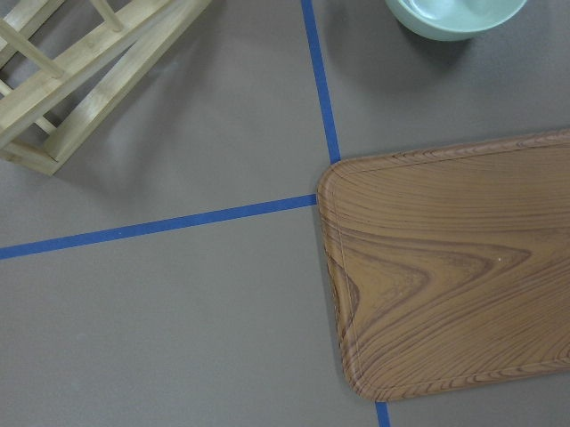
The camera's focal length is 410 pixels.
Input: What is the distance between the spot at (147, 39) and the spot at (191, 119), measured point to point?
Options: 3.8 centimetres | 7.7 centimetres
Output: 7.7 centimetres
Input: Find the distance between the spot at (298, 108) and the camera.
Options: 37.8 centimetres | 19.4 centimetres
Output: 37.8 centimetres
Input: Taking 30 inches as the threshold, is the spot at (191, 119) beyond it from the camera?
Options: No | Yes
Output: No
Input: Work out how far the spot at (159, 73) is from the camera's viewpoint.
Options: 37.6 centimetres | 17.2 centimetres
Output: 37.6 centimetres
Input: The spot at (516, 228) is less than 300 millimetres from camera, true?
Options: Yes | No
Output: No
